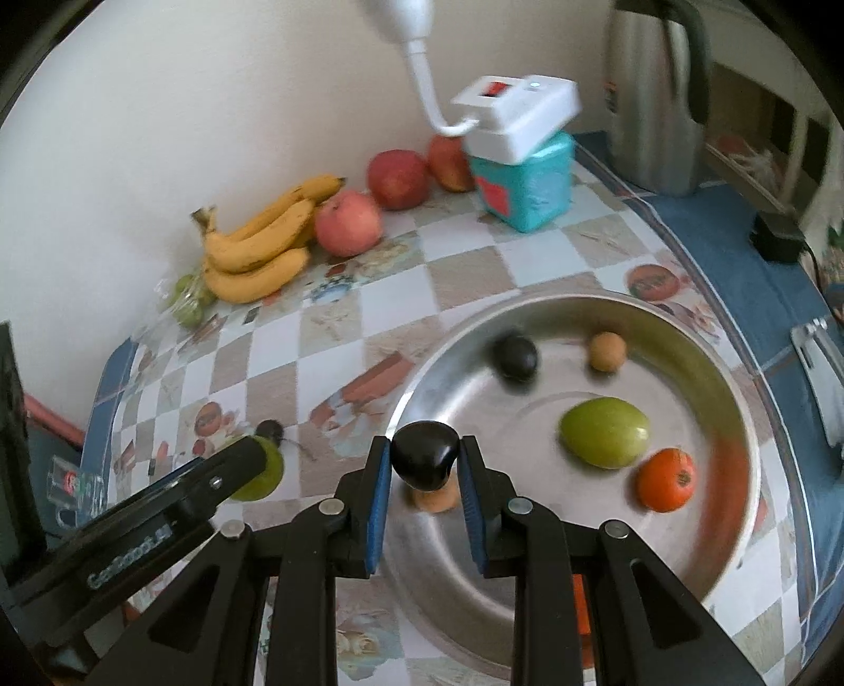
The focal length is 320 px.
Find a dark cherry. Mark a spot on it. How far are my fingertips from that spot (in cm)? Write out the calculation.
Where the fingertips would meet: at (423, 452), depth ≈ 12.9 cm
Dark cherry: at (423, 460), depth ≈ 10.5 cm
Forward = object depth − fingertip depth = 10.5 − 12.9 = -2.4 cm
Right of the fingertips ≈ 0.0 cm
Down from the fingertips ≈ -0.4 cm
Distance = √(forward² + right² + down²) = √((-2.4)² + 0.0² + (-0.4)²) = 2.4 cm
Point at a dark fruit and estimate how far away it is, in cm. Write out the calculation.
Pixel: (516, 358)
Opposite edges: (508, 378), (521, 335)
Size in the image = √((521 − 508)² + (378 − 335)²) = 45 px
Physical size ≈ 2.9 cm
Distance from the camera = focal length × physical size ÷ size in the image = 320 × 2.9 ÷ 45 = 20.6 cm
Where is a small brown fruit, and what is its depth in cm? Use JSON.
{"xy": [607, 352], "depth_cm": 17.9}
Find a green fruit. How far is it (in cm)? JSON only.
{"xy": [604, 432], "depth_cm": 14.7}
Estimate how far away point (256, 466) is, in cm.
12.9
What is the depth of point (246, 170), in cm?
34.1
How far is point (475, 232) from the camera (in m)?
0.292
